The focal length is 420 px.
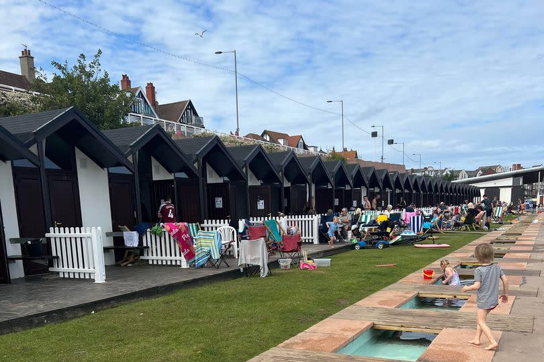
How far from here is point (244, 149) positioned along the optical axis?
50.2 ft

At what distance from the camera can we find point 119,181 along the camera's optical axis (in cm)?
1101

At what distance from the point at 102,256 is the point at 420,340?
5871 mm

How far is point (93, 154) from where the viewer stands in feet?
32.9

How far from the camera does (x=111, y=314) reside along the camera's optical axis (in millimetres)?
6086

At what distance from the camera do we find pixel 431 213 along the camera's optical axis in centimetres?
2381

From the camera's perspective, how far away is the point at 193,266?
9703 millimetres

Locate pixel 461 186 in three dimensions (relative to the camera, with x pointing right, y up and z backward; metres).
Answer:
(24.61, -0.70, -53.88)

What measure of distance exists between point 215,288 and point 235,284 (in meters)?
0.54

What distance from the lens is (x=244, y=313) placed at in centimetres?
602

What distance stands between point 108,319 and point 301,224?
33.1ft

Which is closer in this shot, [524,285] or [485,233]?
[524,285]

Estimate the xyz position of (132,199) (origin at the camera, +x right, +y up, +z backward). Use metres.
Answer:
(-3.82, -0.52, -11.39)

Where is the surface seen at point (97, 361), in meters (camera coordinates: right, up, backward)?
(-1.79, -1.85, -4.25)

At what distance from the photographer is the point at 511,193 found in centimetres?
6372

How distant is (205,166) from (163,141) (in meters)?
2.95

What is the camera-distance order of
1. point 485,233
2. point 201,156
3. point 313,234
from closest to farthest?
point 201,156 < point 313,234 < point 485,233

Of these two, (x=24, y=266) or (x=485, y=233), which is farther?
(x=485, y=233)

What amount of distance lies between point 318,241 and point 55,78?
2069cm

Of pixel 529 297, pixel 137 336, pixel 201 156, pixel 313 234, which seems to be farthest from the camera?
pixel 313 234

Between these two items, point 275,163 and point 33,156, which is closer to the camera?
point 33,156

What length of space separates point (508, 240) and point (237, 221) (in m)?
10.3

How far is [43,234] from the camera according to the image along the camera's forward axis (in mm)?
9031
